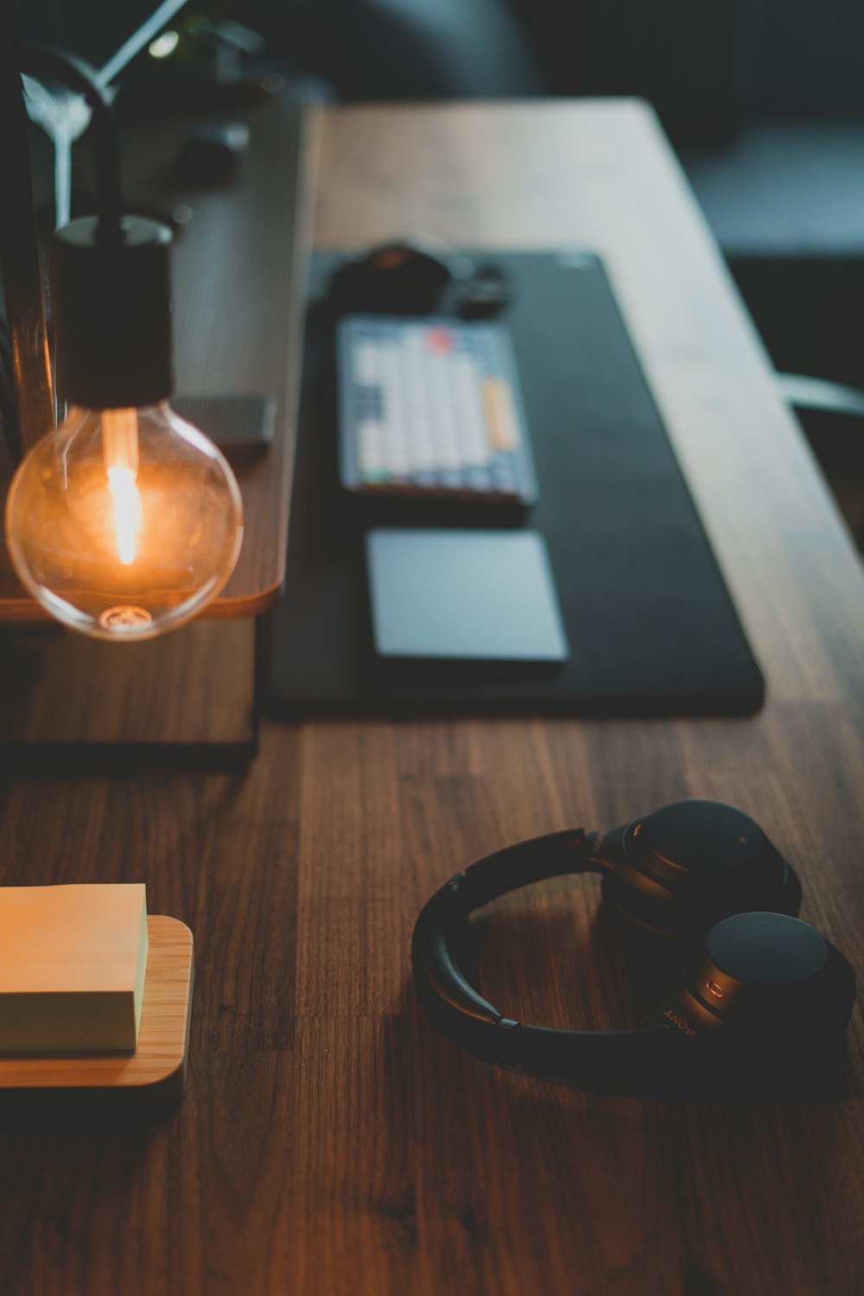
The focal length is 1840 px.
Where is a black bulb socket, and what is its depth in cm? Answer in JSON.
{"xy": [111, 313], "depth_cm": 64.8}
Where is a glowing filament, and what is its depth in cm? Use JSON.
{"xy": [123, 477], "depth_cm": 69.8}
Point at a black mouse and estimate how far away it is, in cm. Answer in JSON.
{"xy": [399, 279], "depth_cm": 144.5}
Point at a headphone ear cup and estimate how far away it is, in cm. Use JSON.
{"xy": [695, 871], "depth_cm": 81.9}
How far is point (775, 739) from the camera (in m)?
1.015
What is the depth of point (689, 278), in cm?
159.8
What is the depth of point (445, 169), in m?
1.830
